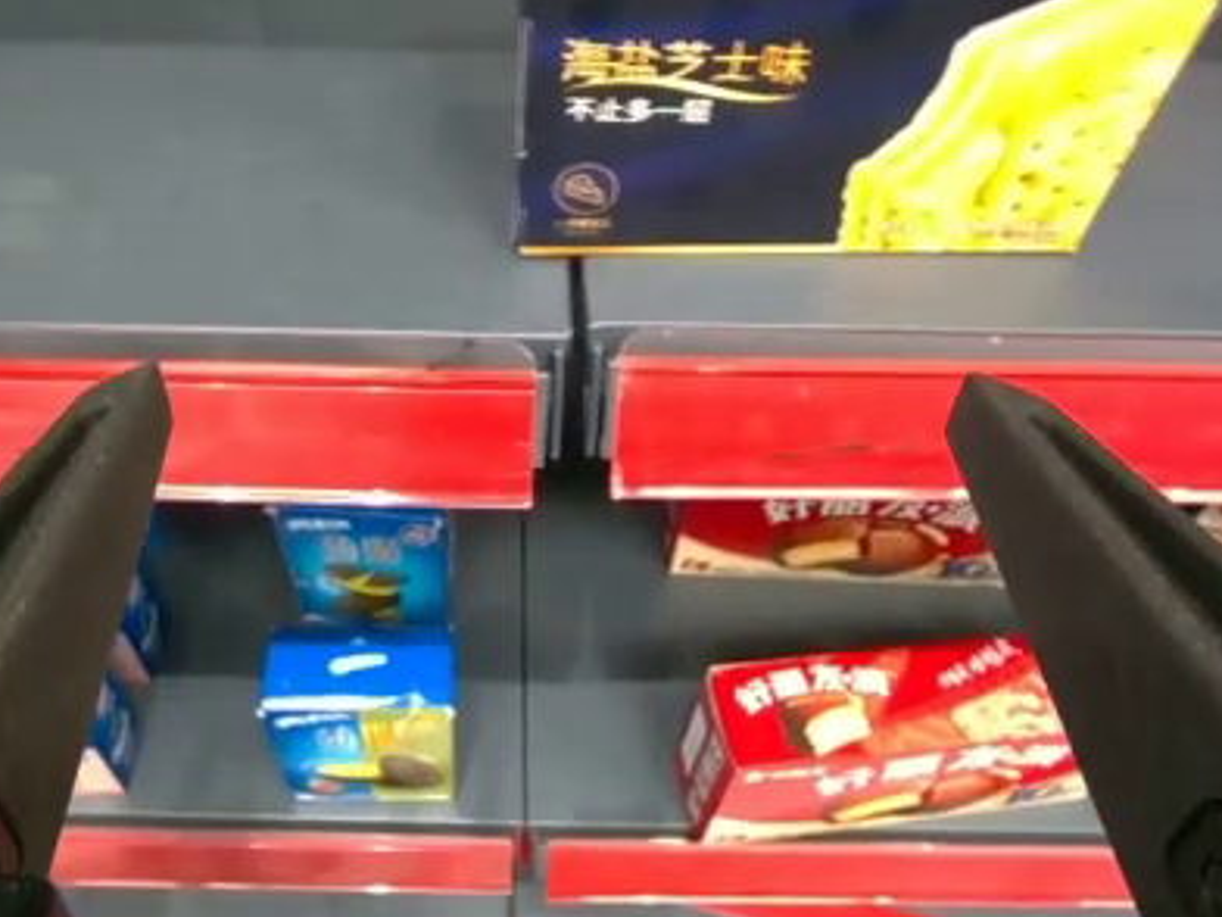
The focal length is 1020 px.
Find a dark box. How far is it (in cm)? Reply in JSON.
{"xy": [855, 57], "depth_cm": 24.4}
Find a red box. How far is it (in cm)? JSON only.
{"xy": [843, 740], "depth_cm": 50.8}
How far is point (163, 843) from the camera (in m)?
0.57
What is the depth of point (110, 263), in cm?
28.9
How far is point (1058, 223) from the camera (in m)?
0.28
